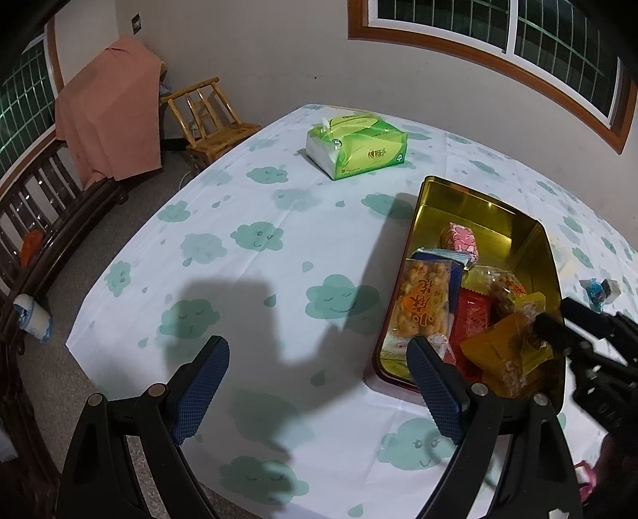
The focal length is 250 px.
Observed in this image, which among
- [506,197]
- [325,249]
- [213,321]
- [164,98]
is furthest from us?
[164,98]

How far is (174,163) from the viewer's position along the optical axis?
1.715 m

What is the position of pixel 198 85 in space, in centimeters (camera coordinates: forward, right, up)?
(102.9, -71.9, 111.7)

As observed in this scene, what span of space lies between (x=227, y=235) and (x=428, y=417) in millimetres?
277

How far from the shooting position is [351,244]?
0.855 feet

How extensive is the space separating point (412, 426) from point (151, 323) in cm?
26.2

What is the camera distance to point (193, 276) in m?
0.243

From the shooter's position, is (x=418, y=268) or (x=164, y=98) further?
(x=164, y=98)

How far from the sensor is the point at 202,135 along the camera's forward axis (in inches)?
47.64

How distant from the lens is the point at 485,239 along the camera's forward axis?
0.843ft

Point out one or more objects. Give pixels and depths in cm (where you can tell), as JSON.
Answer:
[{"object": "dark wooden settee", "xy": [44, 208]}, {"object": "small wooden chair", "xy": [211, 116], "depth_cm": 120.5}]

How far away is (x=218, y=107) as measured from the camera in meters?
1.299

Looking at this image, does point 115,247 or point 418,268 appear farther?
point 115,247

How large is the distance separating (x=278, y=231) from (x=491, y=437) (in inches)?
10.49

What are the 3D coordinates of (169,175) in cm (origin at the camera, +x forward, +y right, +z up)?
(160.6, -119.1, 77.2)

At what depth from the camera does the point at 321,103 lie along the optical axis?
1107mm

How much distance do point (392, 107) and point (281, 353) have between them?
4.048 feet

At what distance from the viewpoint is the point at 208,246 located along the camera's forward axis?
0.268 m
